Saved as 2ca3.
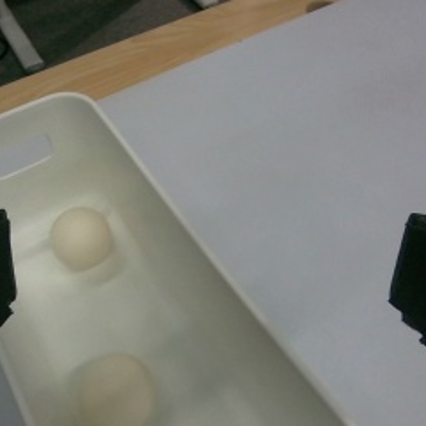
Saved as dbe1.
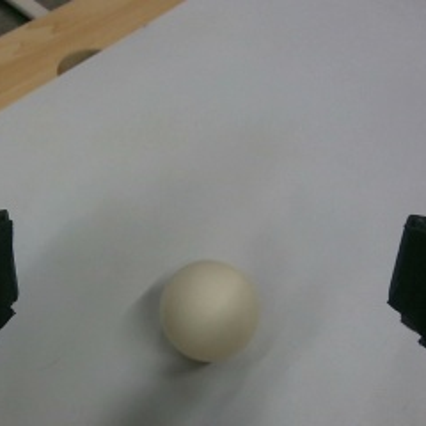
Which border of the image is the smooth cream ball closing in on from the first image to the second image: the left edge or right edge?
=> right edge
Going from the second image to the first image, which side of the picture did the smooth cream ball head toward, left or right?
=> left
